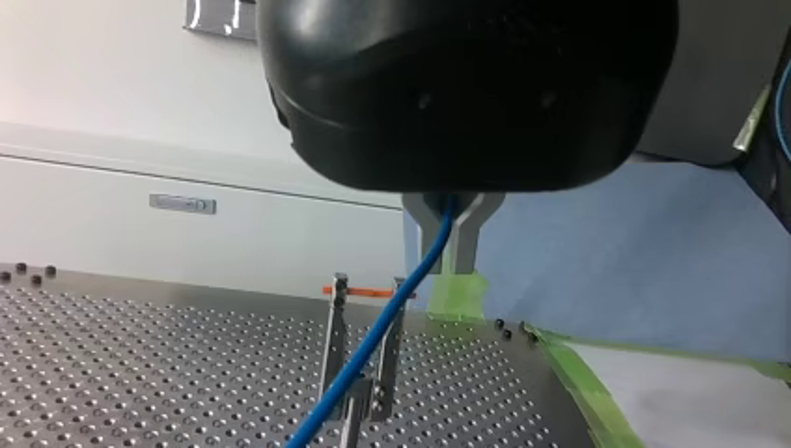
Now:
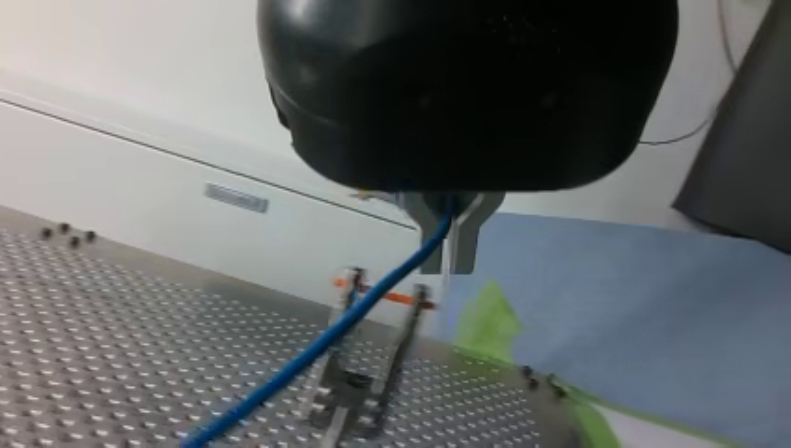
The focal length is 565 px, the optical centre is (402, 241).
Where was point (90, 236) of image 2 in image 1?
[51, 271]
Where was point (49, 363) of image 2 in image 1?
[48, 405]
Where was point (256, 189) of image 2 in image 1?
[202, 191]
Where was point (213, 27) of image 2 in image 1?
[124, 31]
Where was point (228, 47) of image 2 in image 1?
[144, 50]
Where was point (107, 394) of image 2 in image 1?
[114, 424]
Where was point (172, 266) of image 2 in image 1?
[141, 286]
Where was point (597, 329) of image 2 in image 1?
[556, 271]
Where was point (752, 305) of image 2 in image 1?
[691, 224]
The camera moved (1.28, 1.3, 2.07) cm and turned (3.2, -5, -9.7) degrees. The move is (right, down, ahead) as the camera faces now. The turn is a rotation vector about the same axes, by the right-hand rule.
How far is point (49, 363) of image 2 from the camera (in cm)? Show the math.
In image 1: (48, 405)
Lens distortion: small
With the camera's turn undone = (48, 405) rotated by (-3.2, 5, 9.7) degrees = (85, 374)
Disparity in x = 85 - 49 = 36 px
Pixels from centre = 85 - 402 = -317 px
Depth = (focal length * move right - pixels from centre * move ahead) / disparity = (565 * 1.28 - (-317) * 2.07) / 36 = (723.2 - (-656.19)) / 36 = 1379.39 / 36 = 38.3 cm
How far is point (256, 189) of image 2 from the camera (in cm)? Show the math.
In image 1: (202, 191)
Lens distortion: small
With the camera's turn undone = (202, 191) rotated by (-3.2, 5, 9.7) degrees = (265, 196)
Disparity in x = 265 - 256 = 9 px, too small to triangulate
Depth by eye: about 106.1 cm
